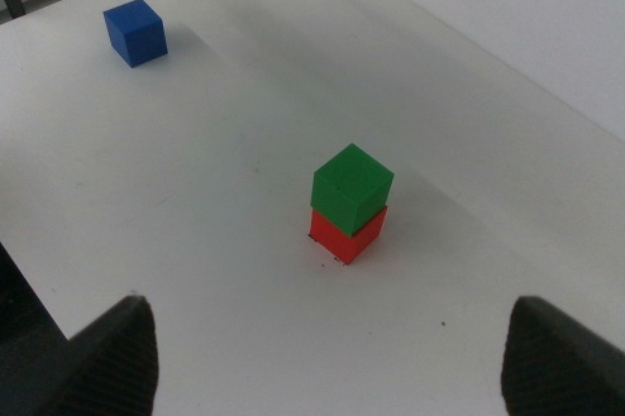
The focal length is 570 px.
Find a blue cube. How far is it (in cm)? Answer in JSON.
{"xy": [136, 25], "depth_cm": 64.9}
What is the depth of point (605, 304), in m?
0.538
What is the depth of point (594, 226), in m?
0.586
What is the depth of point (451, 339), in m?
0.507
